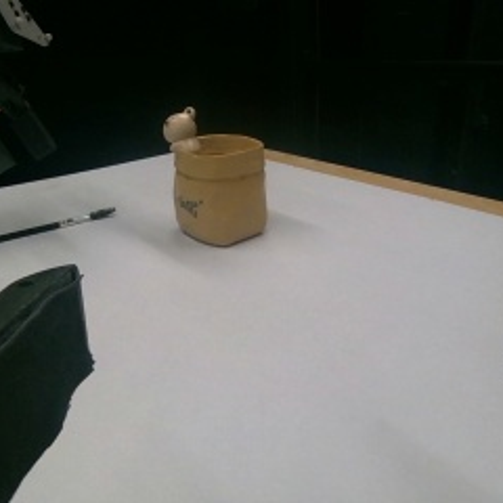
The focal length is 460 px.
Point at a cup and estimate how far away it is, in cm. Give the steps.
Pixel: (221, 172)
Edges: (175, 190), (265, 190)
Size in pixels = 265 - 175 = 90 px
Actual size ≈ 7.5 cm
Distance = focal length × actual size / size in pixels = 460 × 7.5 / 90 = 38.3 cm
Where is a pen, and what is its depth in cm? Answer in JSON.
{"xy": [99, 214], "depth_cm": 45.7}
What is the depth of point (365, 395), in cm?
21.7
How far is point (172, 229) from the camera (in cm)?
42.0
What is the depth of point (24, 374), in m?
0.066
